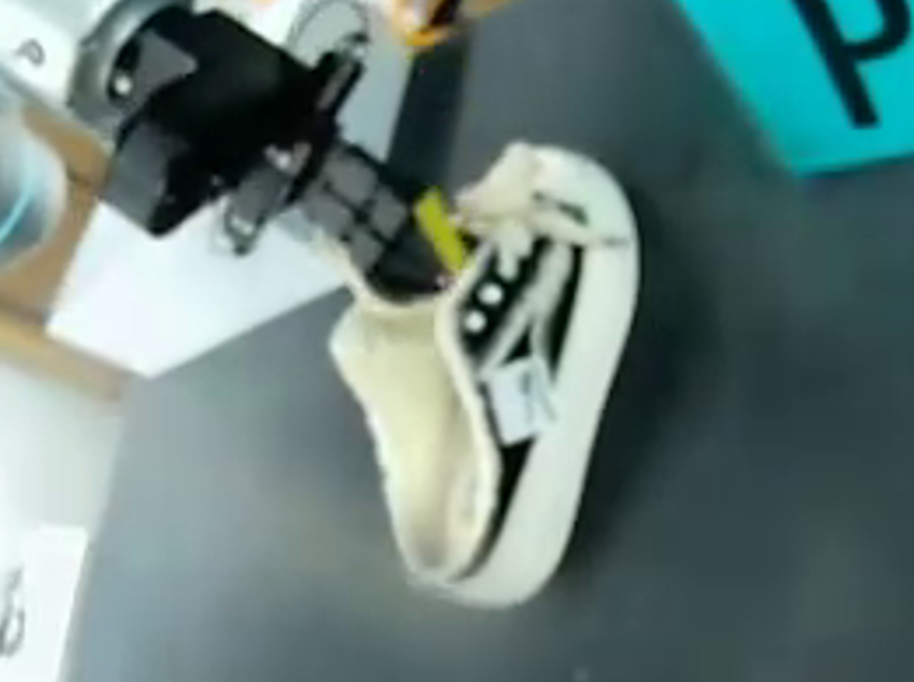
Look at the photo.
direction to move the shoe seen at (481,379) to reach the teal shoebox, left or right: right
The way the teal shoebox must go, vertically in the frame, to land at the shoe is down.
